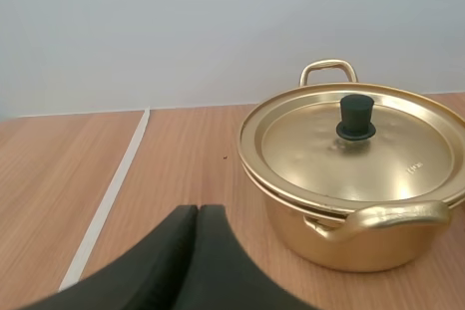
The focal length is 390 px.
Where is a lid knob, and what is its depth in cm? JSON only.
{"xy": [355, 127], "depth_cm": 27.1}
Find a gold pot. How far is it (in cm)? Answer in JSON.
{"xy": [362, 167], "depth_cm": 24.9}
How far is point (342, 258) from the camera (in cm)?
25.0
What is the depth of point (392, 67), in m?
0.47
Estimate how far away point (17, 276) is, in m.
0.28
